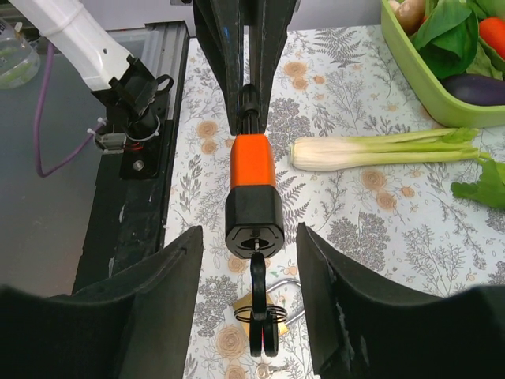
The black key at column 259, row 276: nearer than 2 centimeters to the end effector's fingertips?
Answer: No
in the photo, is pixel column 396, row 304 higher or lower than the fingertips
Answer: Lower
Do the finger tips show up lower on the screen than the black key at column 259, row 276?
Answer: No
